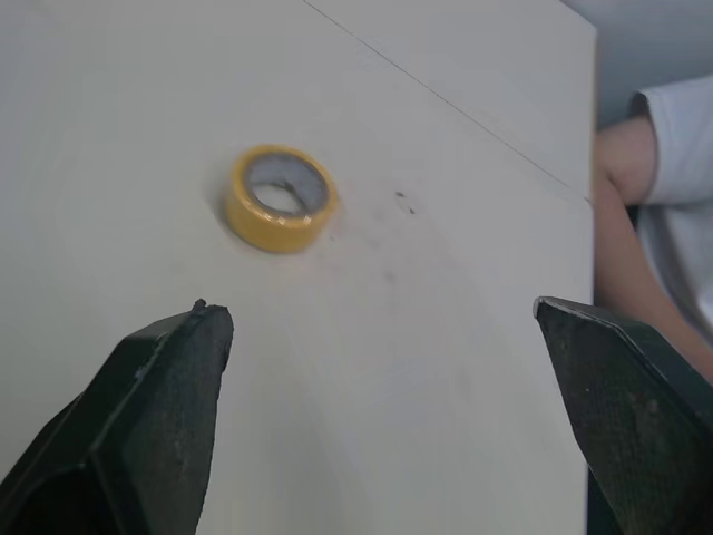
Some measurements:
<question>Give a pixel on a yellow tape roll, and its distance along the optical axis in cm. (Use "unknown" if it's out of view.)</question>
<answer>(280, 200), 19.2 centimeters</answer>
